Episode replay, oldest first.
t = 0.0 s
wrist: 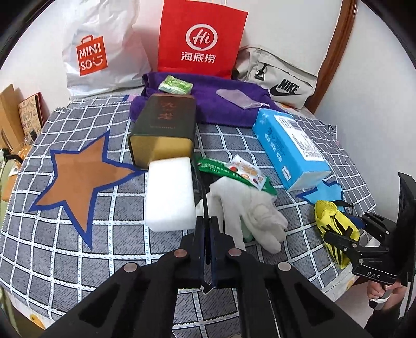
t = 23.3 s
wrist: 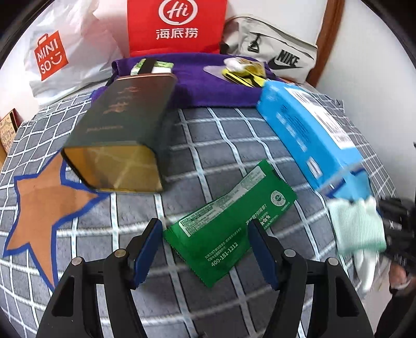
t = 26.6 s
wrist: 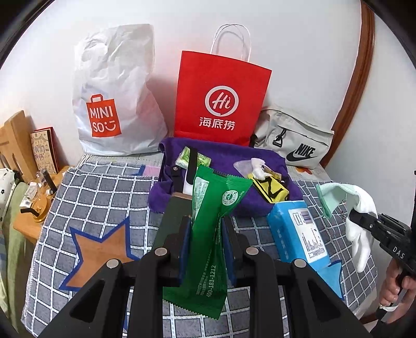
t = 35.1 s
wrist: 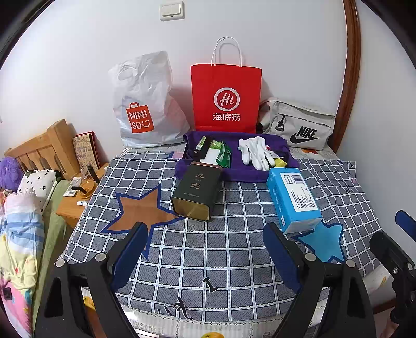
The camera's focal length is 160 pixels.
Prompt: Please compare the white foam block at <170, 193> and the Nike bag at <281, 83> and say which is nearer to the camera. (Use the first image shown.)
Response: The white foam block

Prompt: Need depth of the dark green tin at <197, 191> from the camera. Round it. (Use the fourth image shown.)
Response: 12 inches

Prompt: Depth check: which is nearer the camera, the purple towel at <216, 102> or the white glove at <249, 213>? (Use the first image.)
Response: The white glove

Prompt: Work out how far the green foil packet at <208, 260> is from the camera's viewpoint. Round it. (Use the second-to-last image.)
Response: 4 inches

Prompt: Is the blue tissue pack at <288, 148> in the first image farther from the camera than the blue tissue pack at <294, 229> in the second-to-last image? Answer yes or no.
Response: No

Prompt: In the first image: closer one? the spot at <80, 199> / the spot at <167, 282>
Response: The spot at <167, 282>

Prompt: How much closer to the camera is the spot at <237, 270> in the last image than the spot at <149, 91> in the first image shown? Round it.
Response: 2 inches

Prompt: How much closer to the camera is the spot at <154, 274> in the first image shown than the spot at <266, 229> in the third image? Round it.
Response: 10 inches

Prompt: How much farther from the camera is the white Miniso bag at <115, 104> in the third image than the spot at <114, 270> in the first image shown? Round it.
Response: 5 inches

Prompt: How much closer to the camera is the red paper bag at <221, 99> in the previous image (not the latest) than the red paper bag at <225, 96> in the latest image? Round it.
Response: 4 inches

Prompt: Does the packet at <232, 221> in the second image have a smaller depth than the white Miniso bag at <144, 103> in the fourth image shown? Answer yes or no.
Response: Yes

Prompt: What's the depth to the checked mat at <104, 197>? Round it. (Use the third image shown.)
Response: 11 inches

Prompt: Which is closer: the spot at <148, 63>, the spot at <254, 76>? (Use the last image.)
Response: The spot at <148, 63>

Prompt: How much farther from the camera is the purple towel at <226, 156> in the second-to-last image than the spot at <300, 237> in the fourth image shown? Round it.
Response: 6 inches

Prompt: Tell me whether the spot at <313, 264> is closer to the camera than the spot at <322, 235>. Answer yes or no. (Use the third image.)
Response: Yes

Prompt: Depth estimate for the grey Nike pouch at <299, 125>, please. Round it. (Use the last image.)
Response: 19 inches

